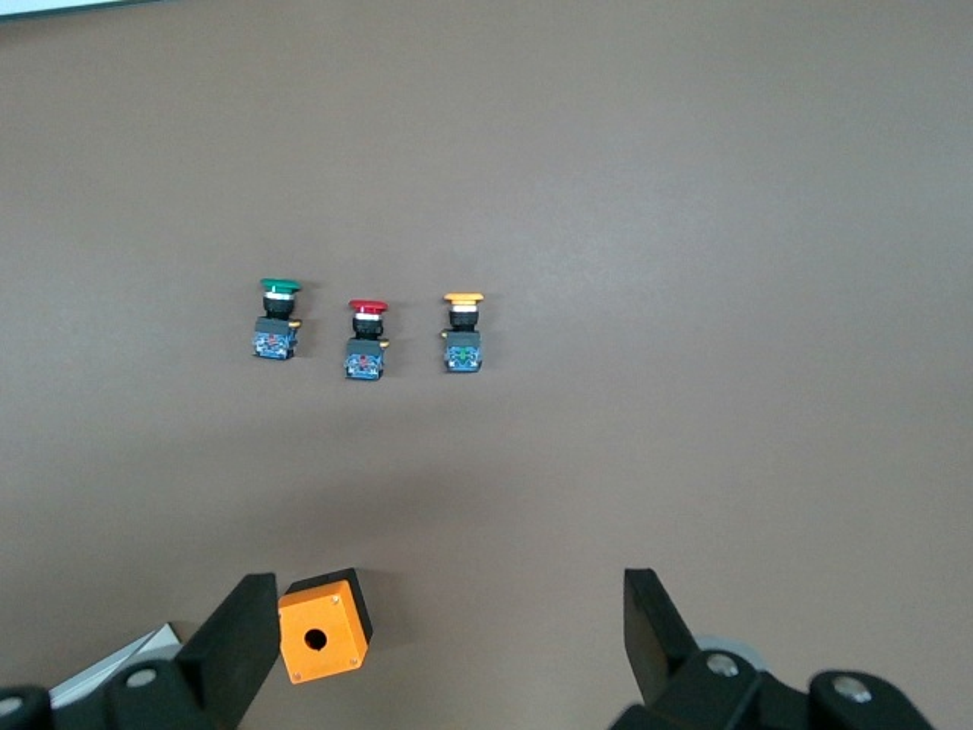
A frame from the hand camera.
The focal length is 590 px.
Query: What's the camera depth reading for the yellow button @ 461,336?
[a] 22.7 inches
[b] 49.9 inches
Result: [a] 22.7 inches
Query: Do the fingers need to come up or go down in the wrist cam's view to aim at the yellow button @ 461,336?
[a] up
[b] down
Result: [a] up
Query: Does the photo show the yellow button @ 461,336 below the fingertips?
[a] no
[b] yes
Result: [a] no
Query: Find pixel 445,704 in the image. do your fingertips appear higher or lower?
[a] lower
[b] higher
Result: [b] higher
